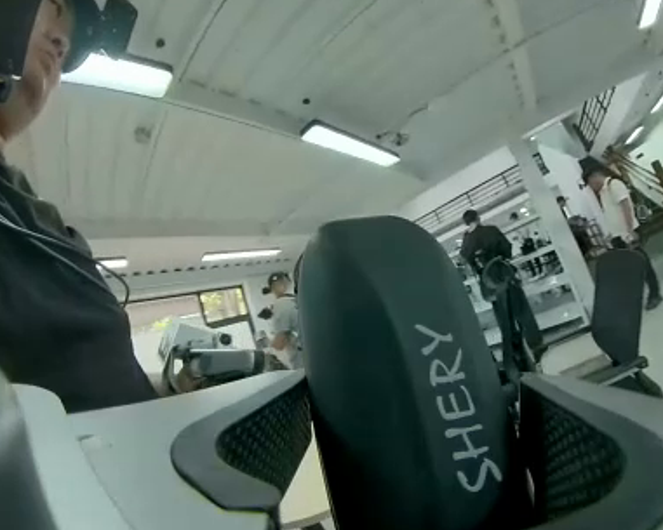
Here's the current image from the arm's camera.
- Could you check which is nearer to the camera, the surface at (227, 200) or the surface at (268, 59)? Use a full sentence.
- Of the surface at (227, 200) and the surface at (268, 59), nearest the camera position is the surface at (268, 59).
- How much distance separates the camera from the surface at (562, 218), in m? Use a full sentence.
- The surface at (562, 218) appears at a camera distance of 2.27 m.
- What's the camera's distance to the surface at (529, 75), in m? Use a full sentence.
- In this image, the depth of the surface at (529, 75) is roughly 1.69 m.
